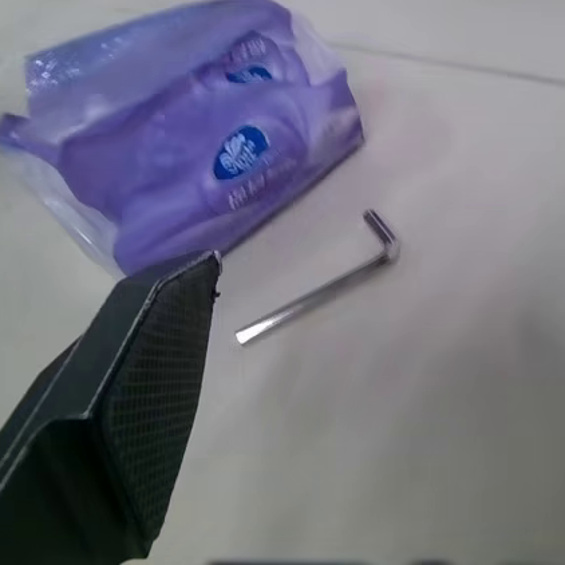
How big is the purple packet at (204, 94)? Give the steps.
Actual size ≈ 13.9 cm
Opposite edges: (54, 212), (301, 20)
Apparent size = sqrt((301 - 54)^2 + (212 - 20)^2) = 313 px
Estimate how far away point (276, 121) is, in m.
0.225
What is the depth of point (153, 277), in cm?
8.0
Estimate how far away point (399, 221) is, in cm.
21.0
